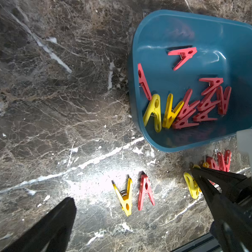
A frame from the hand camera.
Query: How far are the tips of the gripper jaws from the yellow clothespin seen at [190, 185] in centimeters? Answer in JSON.
Result: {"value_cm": 20.5}
